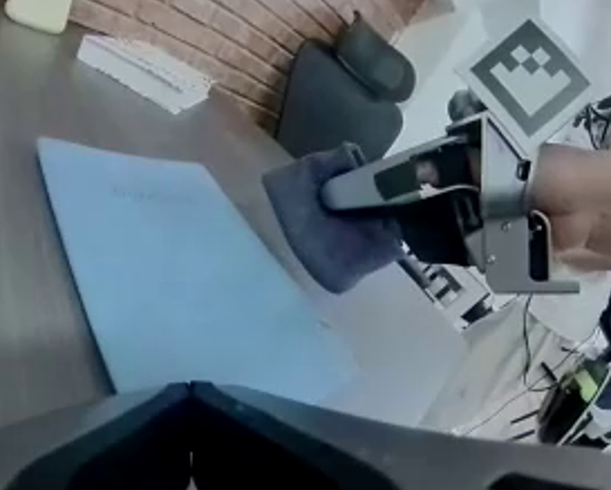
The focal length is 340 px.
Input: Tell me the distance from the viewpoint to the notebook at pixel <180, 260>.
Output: 0.182 m
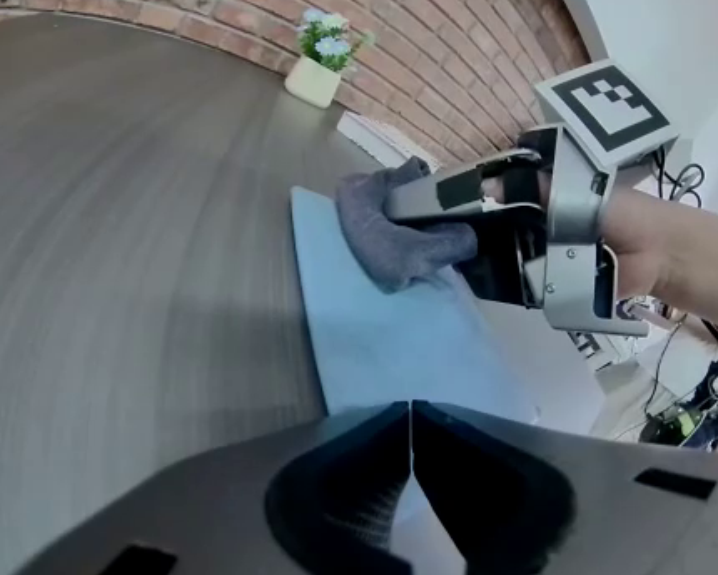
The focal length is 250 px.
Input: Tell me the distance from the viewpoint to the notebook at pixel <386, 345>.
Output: 0.144 m
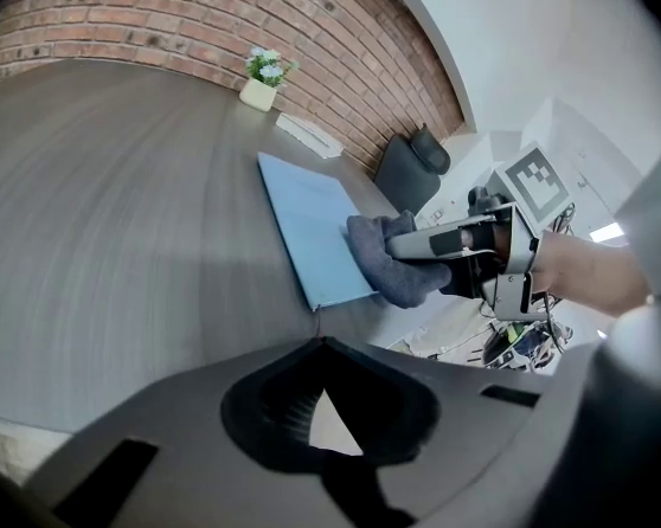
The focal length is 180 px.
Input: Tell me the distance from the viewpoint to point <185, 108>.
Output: 0.175 m
